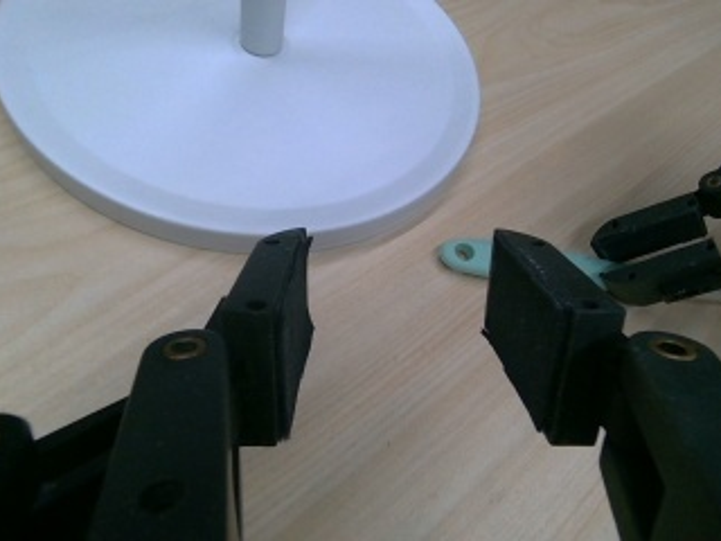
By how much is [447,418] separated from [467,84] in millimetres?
159

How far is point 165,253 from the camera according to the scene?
0.173 metres

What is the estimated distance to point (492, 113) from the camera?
24.7 cm

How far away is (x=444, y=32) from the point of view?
0.253m

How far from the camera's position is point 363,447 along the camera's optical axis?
0.506ft

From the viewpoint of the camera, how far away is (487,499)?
154 millimetres

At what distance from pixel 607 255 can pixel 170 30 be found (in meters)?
0.212

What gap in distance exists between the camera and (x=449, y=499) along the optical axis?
0.152 m

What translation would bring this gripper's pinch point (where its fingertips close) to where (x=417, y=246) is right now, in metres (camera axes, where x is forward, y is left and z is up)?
(0.086, -0.012, 0.012)

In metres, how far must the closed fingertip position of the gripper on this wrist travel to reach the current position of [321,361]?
0.066

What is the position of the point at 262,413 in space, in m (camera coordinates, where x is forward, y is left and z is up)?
(0.083, 0.017, -0.024)

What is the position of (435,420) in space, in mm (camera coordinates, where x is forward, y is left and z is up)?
(163, -25, -50)

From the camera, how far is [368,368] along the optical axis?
168 millimetres

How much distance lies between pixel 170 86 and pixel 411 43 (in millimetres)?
119

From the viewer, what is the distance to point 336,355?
0.550 feet

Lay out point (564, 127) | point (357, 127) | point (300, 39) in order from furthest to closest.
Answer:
point (564, 127)
point (300, 39)
point (357, 127)

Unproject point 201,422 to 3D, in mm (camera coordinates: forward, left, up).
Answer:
(60, 19, -19)

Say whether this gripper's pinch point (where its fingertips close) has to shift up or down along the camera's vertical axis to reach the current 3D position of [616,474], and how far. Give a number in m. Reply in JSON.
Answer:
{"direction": "down", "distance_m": 0.028}

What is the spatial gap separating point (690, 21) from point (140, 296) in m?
0.401

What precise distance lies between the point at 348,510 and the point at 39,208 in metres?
0.146

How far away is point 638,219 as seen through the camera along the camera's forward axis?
0.191 meters

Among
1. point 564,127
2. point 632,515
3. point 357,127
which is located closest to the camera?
point 632,515

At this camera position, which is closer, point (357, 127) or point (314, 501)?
point (314, 501)

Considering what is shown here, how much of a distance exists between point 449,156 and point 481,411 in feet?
0.348

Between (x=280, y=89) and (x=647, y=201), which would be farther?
(x=647, y=201)

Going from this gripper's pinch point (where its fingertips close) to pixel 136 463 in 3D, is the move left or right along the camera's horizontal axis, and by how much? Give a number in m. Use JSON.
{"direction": "left", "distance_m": 0.036}
